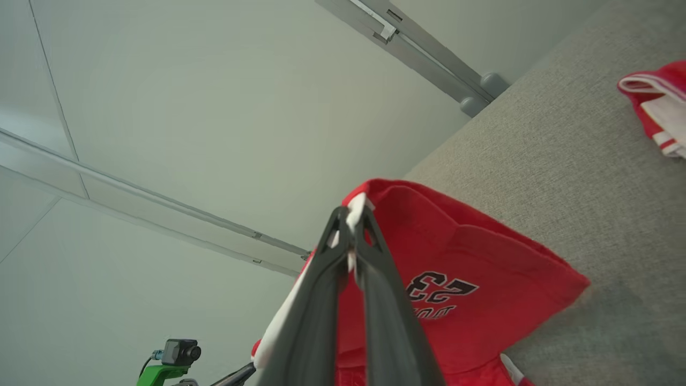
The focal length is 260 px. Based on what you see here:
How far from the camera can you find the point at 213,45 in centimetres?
50.0

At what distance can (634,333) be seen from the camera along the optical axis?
0.14m

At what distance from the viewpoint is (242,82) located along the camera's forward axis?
21.57 inches

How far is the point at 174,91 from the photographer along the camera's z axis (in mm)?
588

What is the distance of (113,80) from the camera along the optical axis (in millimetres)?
587

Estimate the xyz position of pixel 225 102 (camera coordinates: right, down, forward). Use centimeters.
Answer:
(-26.0, -19.7, 58.7)

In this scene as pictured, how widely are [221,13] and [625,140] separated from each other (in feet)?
1.88

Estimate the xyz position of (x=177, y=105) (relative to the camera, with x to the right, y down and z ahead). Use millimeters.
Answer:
(-388, -199, 613)

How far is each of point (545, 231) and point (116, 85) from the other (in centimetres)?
83.9

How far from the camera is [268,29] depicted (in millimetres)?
465

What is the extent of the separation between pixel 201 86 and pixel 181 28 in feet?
0.37

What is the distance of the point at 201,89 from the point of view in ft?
1.88

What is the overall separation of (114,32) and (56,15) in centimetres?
12.9

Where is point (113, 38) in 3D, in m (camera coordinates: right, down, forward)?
(-0.467, -0.309, 0.516)

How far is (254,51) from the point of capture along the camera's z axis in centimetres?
49.7

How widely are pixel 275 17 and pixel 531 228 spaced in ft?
1.60

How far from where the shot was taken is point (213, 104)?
1.961 feet

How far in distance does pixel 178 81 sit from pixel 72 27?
0.756 feet
